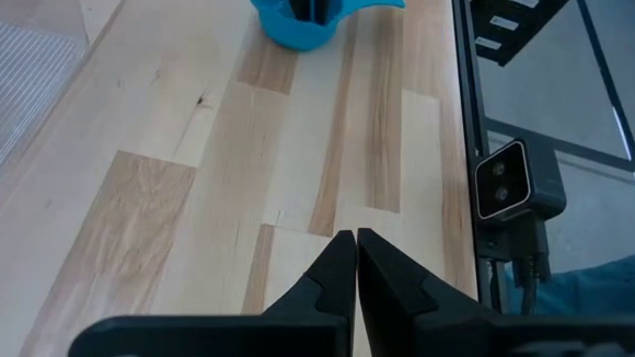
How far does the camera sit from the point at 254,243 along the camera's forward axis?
20.2 cm

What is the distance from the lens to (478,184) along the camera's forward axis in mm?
243

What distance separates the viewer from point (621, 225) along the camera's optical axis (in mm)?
1434

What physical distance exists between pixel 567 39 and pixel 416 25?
2.233 meters

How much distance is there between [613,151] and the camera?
163.7 cm

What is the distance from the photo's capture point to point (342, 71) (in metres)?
0.282

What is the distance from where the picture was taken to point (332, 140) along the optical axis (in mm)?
249

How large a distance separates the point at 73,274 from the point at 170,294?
0.153 feet

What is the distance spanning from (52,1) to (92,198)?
0.155 m

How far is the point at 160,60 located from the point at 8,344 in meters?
0.180

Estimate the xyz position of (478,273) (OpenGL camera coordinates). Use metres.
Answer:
(0.106, -0.062, -0.229)

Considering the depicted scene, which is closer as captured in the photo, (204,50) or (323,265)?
(323,265)

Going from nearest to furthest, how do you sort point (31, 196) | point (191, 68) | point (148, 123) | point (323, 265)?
point (323, 265), point (31, 196), point (148, 123), point (191, 68)

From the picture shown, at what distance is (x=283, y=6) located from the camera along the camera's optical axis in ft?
0.823

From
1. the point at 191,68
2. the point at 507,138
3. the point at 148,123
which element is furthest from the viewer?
the point at 507,138

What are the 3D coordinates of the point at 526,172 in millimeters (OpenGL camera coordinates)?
(123, 4, -206)

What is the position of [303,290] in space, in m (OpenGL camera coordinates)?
(-0.003, -0.021, -0.066)

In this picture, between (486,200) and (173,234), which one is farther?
(486,200)

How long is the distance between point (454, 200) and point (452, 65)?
0.141m

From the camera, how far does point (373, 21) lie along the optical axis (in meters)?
0.322

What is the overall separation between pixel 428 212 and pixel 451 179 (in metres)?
0.038

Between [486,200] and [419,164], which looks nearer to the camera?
[486,200]

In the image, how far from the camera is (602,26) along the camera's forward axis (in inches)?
85.09
